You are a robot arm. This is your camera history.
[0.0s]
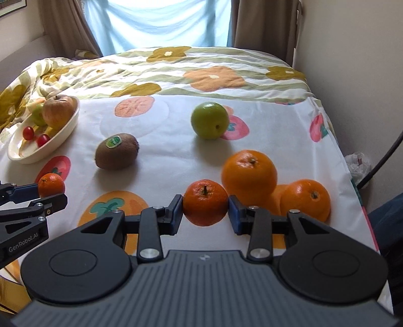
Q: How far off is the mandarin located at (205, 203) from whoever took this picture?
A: 11.9 centimeters
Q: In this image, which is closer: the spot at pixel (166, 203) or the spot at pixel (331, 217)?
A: the spot at pixel (331, 217)
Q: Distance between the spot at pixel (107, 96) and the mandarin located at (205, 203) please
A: 85.1 centimeters
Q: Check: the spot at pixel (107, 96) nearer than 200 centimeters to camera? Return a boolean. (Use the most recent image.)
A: true
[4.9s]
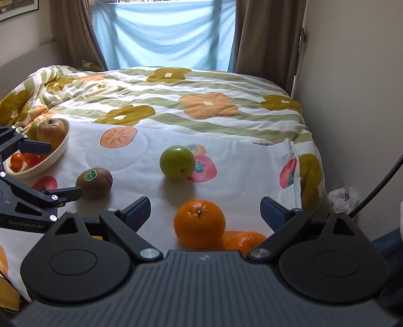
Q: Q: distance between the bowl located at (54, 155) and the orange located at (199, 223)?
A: 30.3 centimeters
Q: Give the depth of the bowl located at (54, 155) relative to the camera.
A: 27.6 centimeters
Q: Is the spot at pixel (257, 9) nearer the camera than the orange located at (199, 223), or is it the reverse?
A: the orange located at (199, 223)
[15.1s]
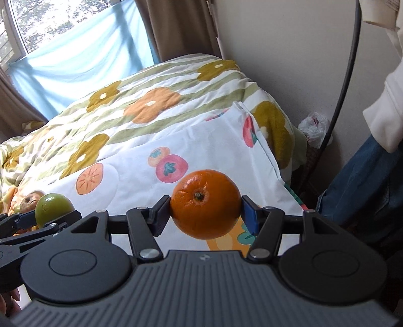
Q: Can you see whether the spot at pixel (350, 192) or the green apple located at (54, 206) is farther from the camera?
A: the spot at pixel (350, 192)
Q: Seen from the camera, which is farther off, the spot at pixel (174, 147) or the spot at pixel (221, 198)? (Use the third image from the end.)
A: the spot at pixel (174, 147)
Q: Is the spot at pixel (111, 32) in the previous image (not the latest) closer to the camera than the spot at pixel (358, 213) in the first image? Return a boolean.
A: false
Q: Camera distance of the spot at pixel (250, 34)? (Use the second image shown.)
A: 112.0 centimeters
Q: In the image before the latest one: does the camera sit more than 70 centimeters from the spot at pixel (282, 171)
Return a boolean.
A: false
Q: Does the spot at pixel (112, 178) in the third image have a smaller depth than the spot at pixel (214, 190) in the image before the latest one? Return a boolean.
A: false
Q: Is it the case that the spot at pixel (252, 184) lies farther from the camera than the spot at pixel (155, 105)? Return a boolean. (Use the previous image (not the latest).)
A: false
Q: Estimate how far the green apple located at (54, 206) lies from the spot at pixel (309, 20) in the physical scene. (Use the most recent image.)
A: 82.2 centimeters
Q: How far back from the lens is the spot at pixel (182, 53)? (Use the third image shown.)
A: 130.3 centimeters
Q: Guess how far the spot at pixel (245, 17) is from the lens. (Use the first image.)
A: 105.7 centimeters
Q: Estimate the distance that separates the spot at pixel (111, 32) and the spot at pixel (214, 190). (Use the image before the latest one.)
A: 176.8 centimeters
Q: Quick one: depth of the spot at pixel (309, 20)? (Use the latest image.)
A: 45.9 centimeters
